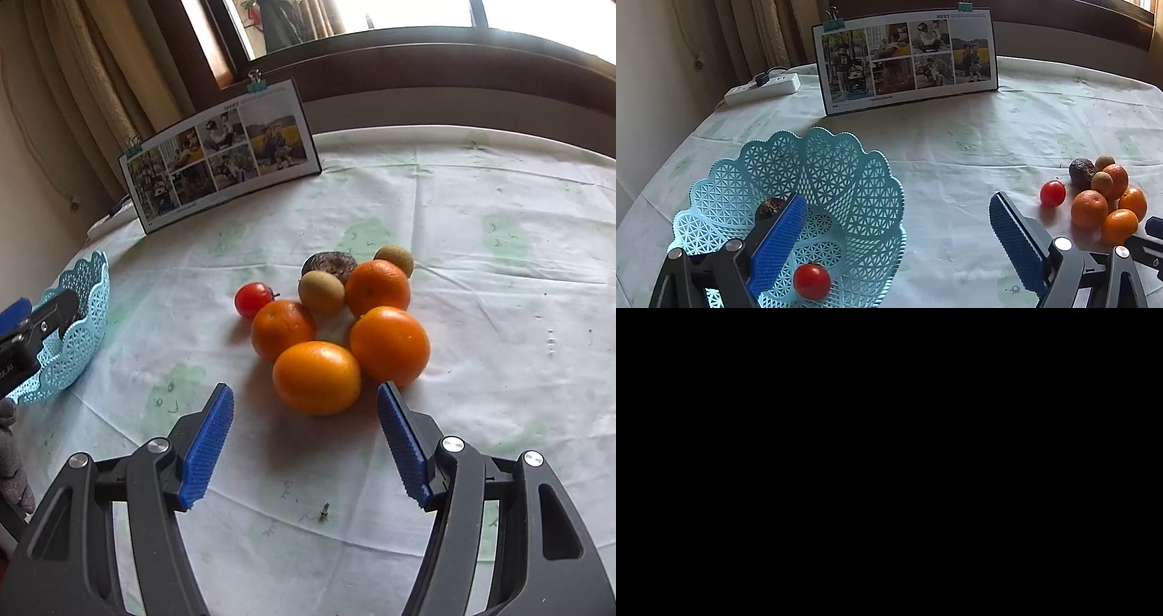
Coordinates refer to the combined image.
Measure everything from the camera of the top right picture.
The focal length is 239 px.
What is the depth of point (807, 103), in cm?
41.1
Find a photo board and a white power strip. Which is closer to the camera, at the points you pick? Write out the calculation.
Photo board: pixel (907, 61), depth: about 36.0 cm
White power strip: pixel (763, 88), depth: about 44.6 cm
Comparison: 36.0 < 44.6
Answer: photo board
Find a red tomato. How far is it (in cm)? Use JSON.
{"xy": [811, 281], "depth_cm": 13.9}
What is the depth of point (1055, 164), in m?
0.236
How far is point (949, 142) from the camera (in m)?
0.291
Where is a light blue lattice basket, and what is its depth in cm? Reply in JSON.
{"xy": [860, 186], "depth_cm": 21.0}
